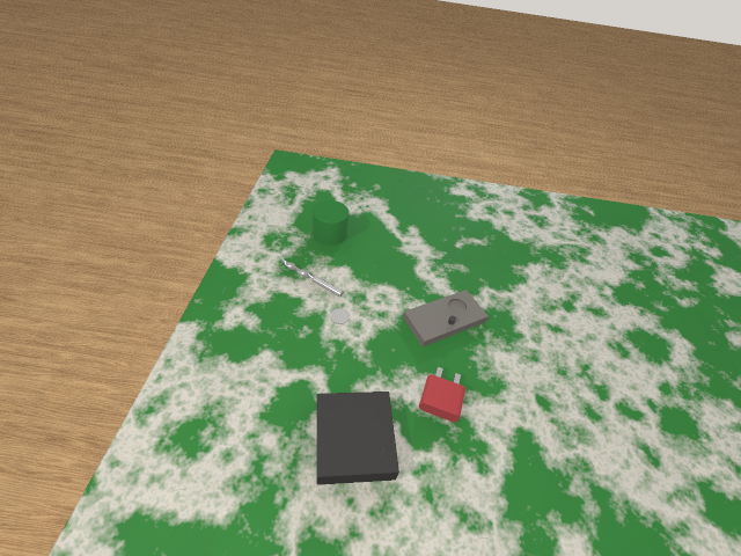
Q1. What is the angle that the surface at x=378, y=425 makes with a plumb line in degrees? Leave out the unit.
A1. 90

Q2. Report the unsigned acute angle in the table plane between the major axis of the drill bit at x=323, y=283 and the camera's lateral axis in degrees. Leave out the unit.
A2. 33

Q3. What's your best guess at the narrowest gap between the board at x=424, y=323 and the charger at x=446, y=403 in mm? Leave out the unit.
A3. 37

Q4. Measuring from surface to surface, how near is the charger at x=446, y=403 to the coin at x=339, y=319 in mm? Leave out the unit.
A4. 128

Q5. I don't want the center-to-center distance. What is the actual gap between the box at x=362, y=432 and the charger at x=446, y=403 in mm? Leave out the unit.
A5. 35

